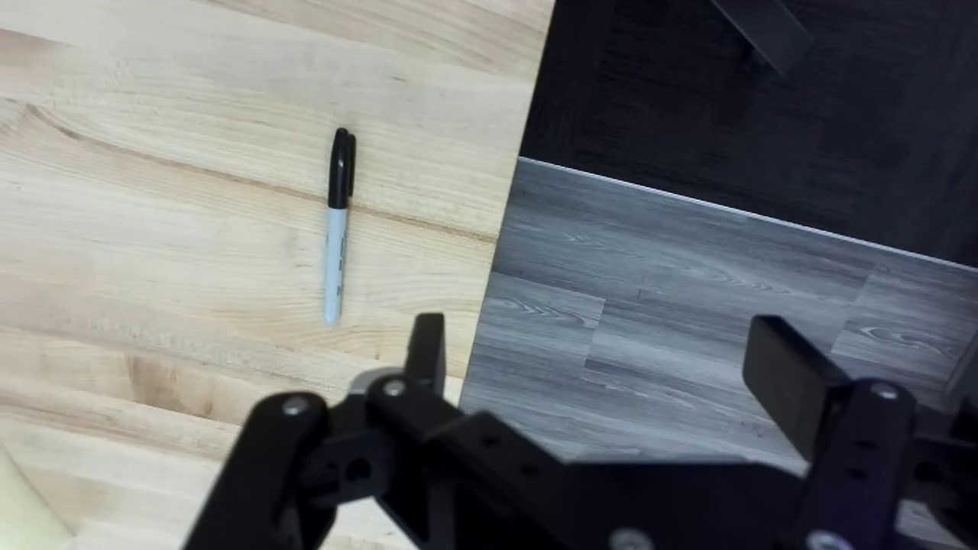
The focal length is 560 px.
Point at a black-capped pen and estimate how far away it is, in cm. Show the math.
Pixel: (335, 229)
Edges: (332, 325), (344, 128)
Size in pixels = sqrt((344 - 332)^2 + (325 - 128)^2) = 197 px
True size ≈ 13.8 cm
Distance = focal length * true size / size in pixels = 560 * 13.8 / 197 = 39.2 cm
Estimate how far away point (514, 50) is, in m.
0.335
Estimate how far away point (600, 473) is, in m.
0.087
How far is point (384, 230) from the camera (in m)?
0.378
